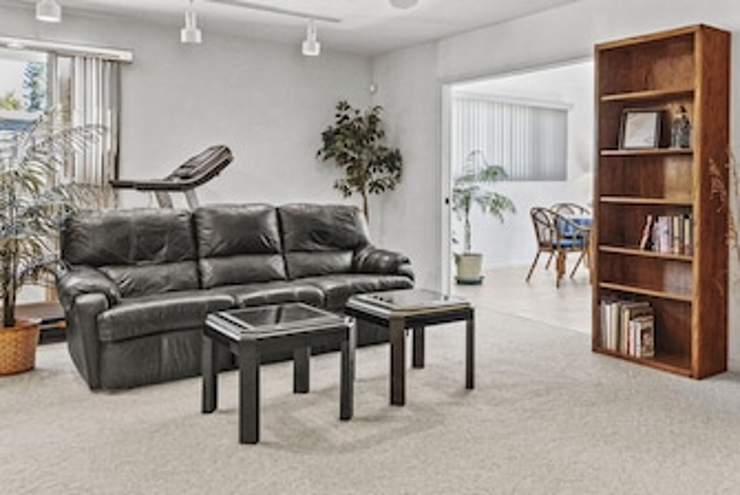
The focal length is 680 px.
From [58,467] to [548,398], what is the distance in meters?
2.22

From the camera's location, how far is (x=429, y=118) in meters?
6.45

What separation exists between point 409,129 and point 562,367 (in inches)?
130

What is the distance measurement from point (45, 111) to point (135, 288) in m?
2.03

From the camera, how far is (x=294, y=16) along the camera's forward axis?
5579mm

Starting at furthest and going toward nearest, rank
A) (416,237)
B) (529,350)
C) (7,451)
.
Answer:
(416,237) → (529,350) → (7,451)

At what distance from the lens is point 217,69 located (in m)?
6.39

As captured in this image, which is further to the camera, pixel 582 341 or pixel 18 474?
pixel 582 341

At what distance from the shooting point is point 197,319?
4.08 m

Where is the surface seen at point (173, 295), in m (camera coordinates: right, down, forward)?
(-1.15, 0.26, 4.26)

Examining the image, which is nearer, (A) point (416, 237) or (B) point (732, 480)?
(B) point (732, 480)

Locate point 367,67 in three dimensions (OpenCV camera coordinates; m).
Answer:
(-0.01, -1.96, 7.23)

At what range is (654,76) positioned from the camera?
427cm

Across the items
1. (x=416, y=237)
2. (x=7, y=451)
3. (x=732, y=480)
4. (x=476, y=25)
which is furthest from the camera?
(x=416, y=237)

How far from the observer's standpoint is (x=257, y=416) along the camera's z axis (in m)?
3.07

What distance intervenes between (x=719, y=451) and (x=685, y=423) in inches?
13.3

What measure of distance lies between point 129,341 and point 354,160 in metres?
3.46

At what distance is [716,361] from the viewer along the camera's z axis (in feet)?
12.9

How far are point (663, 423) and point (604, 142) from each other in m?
2.01

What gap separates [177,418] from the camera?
3429 mm

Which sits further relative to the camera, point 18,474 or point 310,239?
point 310,239

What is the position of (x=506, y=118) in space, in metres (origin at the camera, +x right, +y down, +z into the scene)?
(1.86, -1.75, 8.92)

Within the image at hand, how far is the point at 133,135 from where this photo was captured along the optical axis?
6.05 meters
